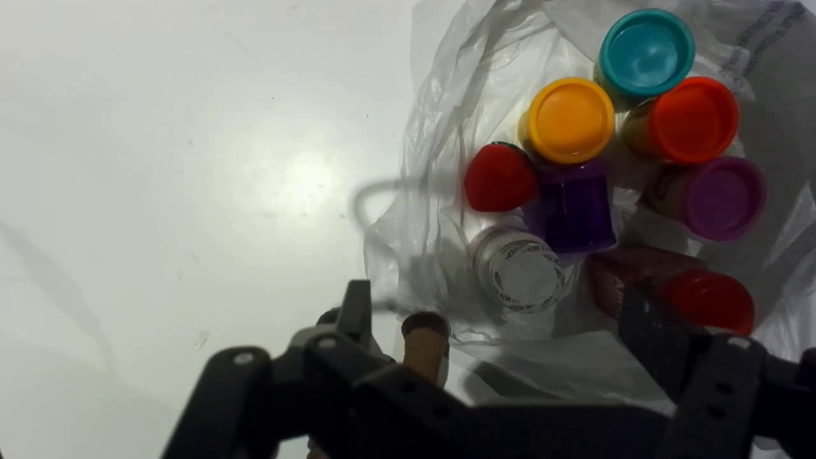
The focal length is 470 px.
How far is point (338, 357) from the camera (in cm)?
10.9
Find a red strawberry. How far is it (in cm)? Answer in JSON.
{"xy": [500, 177], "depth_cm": 29.7}
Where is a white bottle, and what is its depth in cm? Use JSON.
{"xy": [517, 263], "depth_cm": 25.7}
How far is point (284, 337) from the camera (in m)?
0.347
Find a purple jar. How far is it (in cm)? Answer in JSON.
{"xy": [568, 217], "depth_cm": 30.3}
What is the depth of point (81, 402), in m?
0.352
